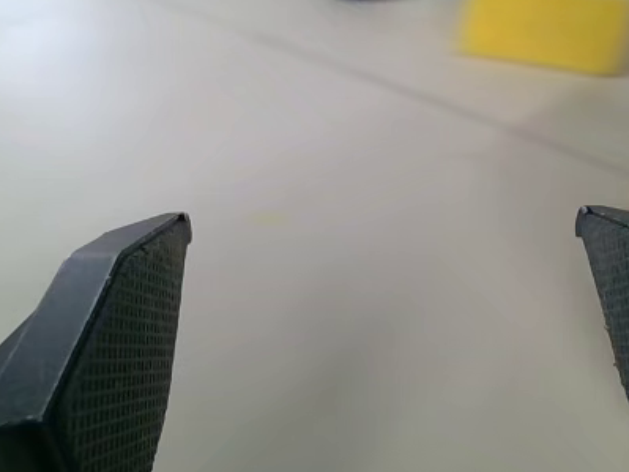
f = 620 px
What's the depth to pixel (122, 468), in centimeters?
7.2 cm.

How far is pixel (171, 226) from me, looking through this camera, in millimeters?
97 mm.

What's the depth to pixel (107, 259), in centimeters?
7.6 cm.

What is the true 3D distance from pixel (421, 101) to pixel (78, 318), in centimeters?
30.1 cm.

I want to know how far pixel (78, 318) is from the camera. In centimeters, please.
6.8 cm.

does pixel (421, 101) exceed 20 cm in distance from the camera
Yes.

